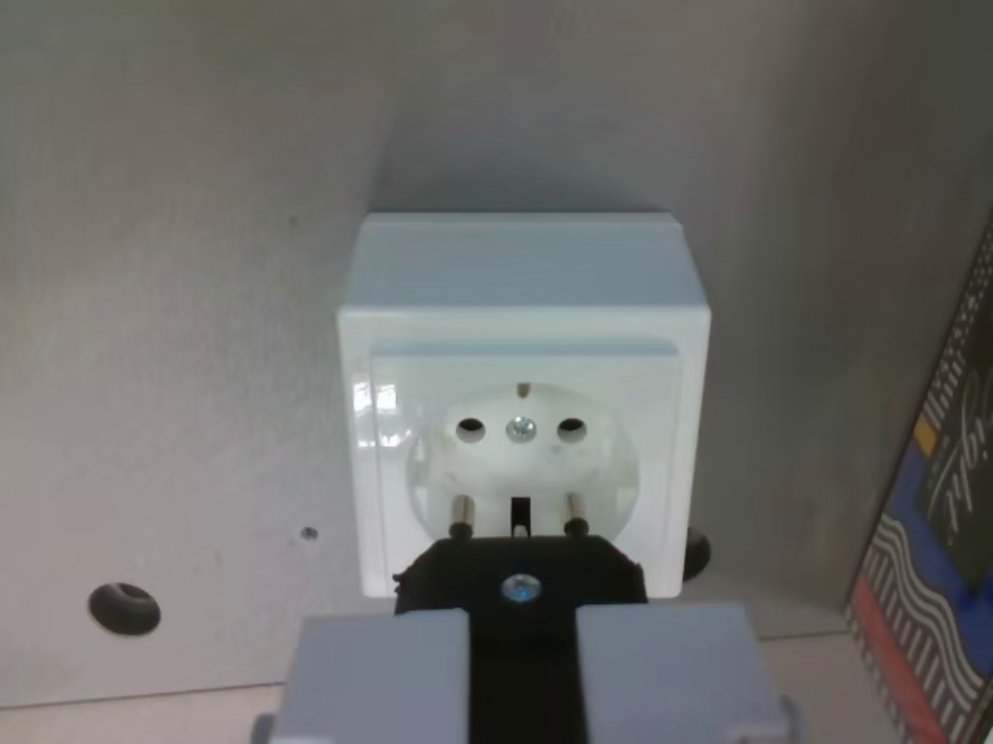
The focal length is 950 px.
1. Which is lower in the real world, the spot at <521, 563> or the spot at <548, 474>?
The one that's lower is the spot at <548, 474>.
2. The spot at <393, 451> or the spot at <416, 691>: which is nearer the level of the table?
Of the spot at <393, 451> and the spot at <416, 691>, the spot at <393, 451> is lower.
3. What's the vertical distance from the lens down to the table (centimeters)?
The camera is 18.3 cm above the table.
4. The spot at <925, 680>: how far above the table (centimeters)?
The spot at <925, 680> is 4.2 cm above the table.
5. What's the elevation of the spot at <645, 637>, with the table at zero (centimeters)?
The spot at <645, 637> is 10.7 cm above the table.
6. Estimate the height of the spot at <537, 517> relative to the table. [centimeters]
Relative to the table, the height of the spot at <537, 517> is 3.5 cm.
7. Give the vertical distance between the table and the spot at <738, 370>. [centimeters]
The spot at <738, 370> is 0.0 cm above the table.
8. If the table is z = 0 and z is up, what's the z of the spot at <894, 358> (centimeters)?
Relative to the table, the height of the spot at <894, 358> is 0.0 cm.
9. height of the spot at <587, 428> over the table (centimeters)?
Measured up from the table, the spot at <587, 428> is at 3.3 cm.
